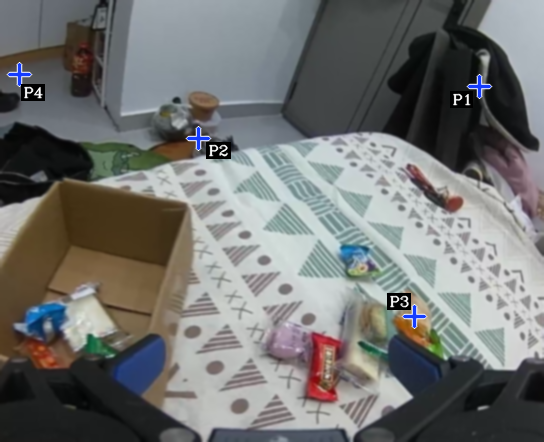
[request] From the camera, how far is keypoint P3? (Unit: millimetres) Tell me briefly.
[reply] Estimated at 349 mm.
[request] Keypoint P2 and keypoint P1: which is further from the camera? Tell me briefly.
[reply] Keypoint P2 sits farther back.
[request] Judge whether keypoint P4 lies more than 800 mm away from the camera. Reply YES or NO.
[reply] YES
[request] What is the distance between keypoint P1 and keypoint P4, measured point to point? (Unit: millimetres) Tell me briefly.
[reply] Roughly 2305 mm.
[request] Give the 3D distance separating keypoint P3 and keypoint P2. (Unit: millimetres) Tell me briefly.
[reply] Straight line: 1267 mm.
